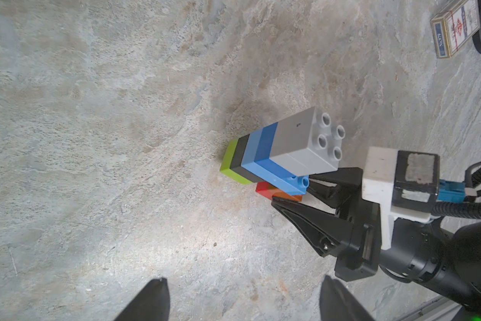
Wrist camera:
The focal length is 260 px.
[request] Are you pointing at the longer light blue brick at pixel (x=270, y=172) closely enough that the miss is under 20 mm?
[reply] no
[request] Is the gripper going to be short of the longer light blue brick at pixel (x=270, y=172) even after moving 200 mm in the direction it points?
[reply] no
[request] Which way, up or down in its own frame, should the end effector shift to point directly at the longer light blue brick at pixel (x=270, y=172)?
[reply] down
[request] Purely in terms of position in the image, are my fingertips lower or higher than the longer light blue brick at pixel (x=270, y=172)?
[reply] lower
